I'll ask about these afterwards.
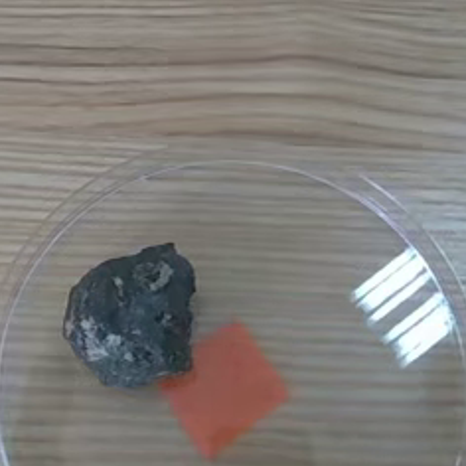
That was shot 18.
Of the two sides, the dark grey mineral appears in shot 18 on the left.
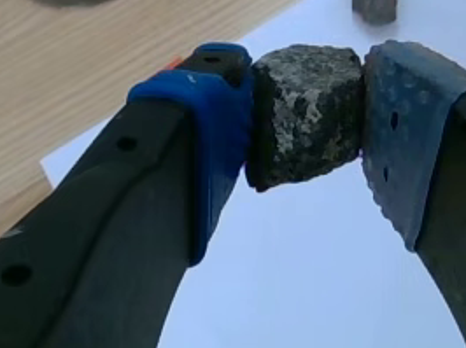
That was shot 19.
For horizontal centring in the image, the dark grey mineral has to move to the left.
